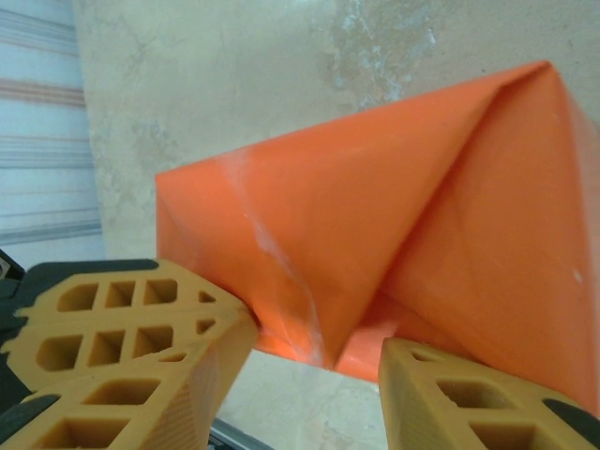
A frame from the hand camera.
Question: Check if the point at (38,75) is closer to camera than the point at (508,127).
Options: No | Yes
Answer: No

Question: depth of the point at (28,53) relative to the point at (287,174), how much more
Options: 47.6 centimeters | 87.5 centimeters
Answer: 47.6 centimeters

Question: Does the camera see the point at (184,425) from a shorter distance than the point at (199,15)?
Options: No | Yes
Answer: Yes

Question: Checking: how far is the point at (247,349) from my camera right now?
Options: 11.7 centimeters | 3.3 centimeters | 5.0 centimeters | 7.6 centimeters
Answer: 11.7 centimeters

